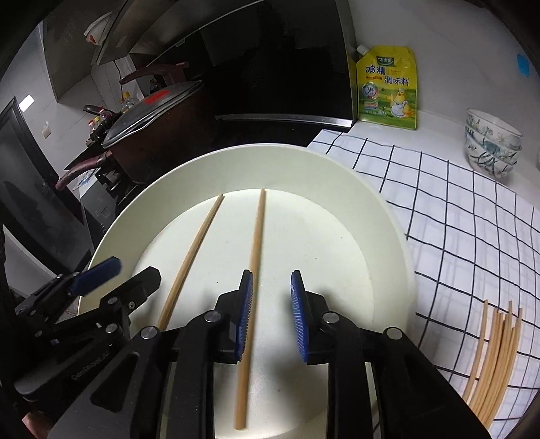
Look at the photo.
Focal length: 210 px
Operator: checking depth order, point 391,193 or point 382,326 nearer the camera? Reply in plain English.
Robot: point 382,326
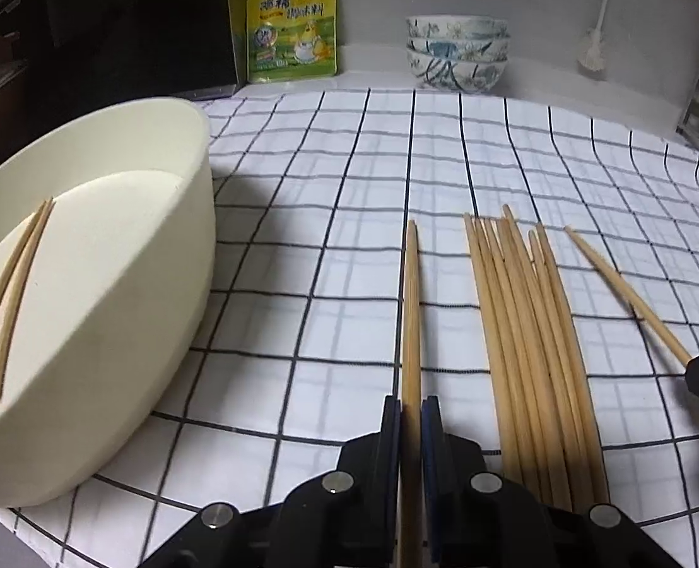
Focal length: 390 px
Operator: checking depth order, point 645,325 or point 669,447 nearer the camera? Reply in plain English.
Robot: point 669,447
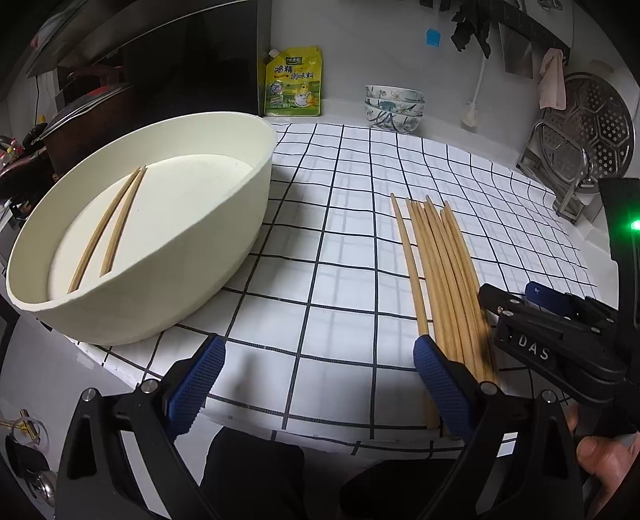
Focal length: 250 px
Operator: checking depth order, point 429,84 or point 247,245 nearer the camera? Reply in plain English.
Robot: point 247,245
